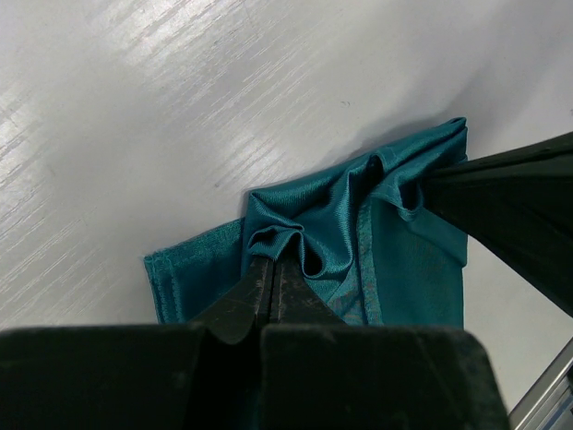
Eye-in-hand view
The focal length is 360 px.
Comparing how far the point at (274, 89) and the point at (24, 90) are from the camera, the farther is the point at (274, 89).
The distance from the camera to the point at (200, 275) is 14.0 centimeters.
The estimated depth of the point at (430, 77) from the camera is 16.5 centimeters.
From the lens, the point at (471, 253) is about 22.4 centimeters away.
From the look of it, the point at (273, 215) is 13.9 centimeters from the camera.
The scene depth at the point at (291, 284) is 10.2 centimeters.
The distance separating the point at (471, 253) and the point at (430, 77) is roughly 11.7 centimeters.
